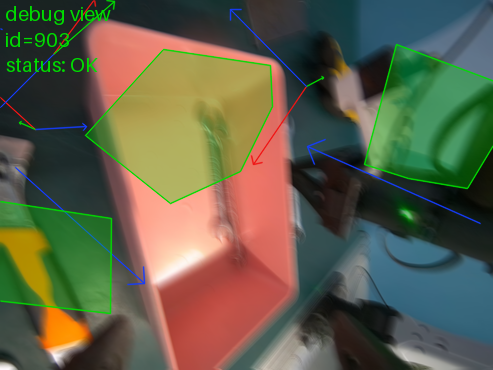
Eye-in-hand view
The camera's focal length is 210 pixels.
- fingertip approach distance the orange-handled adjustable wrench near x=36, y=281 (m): 0.042
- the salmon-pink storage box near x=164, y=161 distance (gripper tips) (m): 0.156
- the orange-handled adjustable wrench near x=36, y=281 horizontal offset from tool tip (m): left by 0.139
